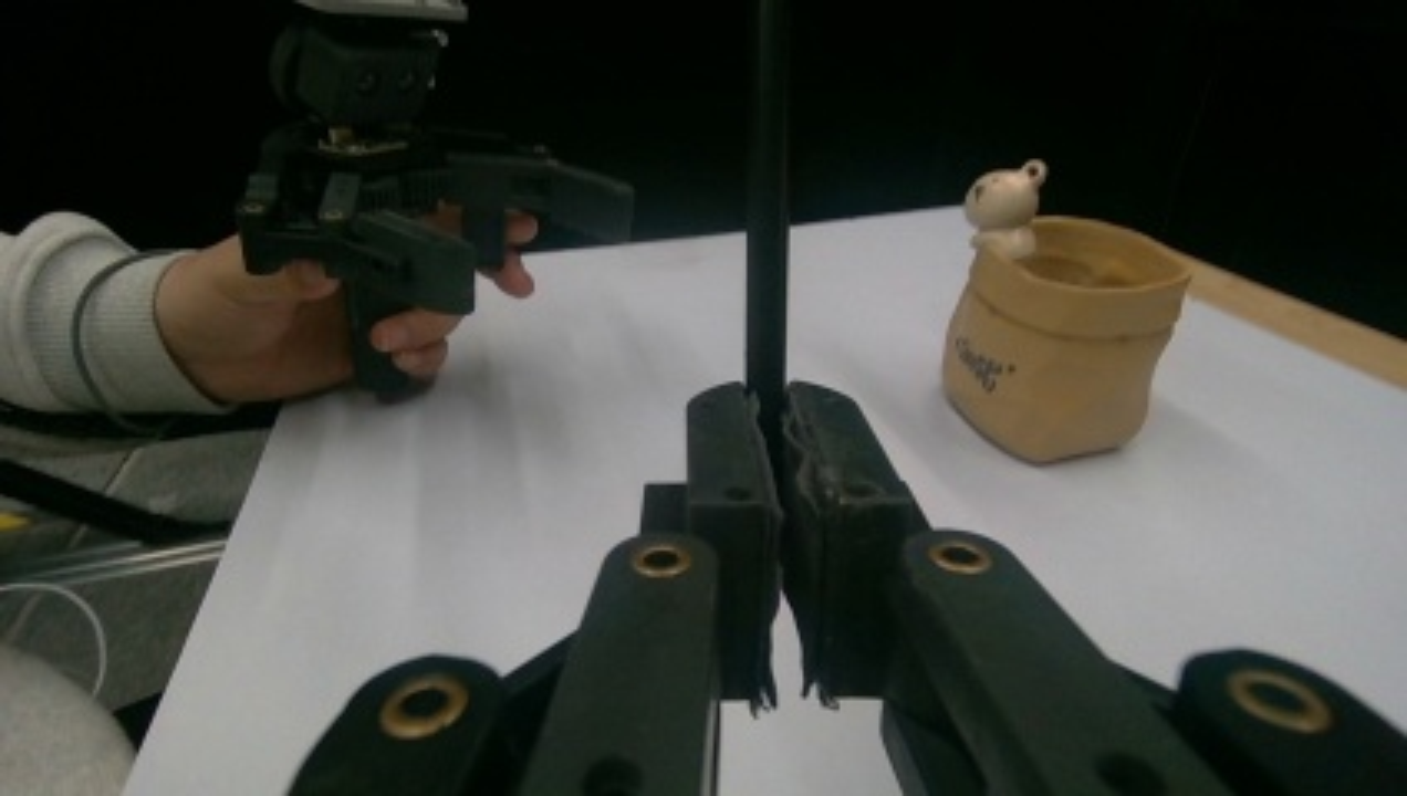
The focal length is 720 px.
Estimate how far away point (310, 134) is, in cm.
26.9
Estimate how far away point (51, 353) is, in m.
0.29
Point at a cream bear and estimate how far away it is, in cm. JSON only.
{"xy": [1003, 194], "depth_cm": 27.4}
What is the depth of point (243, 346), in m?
0.30
